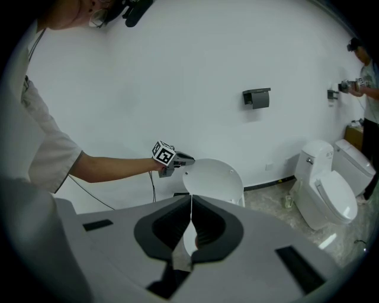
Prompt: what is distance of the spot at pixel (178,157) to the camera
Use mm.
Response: 392

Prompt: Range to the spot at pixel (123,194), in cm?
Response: 107.7

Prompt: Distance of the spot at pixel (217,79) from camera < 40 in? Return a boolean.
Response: True

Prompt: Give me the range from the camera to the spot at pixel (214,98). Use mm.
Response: 598

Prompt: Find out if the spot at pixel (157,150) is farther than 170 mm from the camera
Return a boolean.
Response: True

